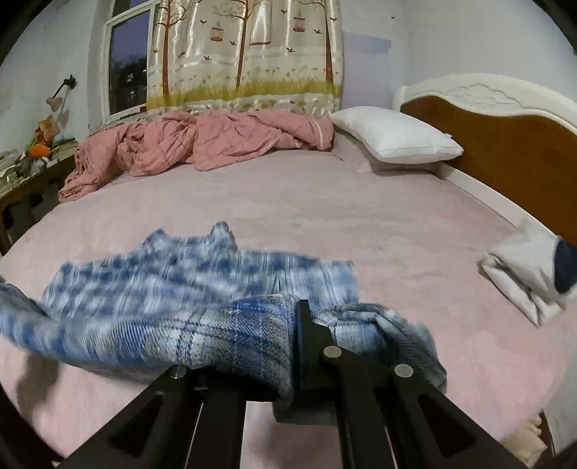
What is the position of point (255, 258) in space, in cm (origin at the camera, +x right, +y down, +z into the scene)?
(-5.2, 3.7, 35.6)

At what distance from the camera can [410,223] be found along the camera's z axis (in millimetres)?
488

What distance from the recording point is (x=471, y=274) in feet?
1.032

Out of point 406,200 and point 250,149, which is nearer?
point 406,200

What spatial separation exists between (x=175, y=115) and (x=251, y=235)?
3.322 ft

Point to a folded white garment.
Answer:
[528,278]

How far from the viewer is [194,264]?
0.346 meters

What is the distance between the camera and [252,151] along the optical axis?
40.58 inches

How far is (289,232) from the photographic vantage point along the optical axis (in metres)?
0.472

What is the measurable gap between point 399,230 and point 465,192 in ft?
1.763

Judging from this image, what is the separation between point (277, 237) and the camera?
452 mm

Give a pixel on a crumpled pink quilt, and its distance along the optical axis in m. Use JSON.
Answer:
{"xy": [203, 144], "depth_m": 1.008}

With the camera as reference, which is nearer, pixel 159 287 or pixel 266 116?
pixel 159 287

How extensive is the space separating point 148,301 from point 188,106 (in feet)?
4.166

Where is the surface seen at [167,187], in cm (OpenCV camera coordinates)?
(-44.4, -17.9, 75.3)

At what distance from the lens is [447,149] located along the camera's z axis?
2.261 ft

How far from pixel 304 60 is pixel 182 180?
2.938 feet

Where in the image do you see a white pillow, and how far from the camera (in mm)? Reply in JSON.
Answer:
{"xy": [397, 140], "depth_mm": 690}

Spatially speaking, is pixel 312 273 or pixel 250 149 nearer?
pixel 312 273

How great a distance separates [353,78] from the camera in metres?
1.121

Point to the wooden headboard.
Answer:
(516, 144)
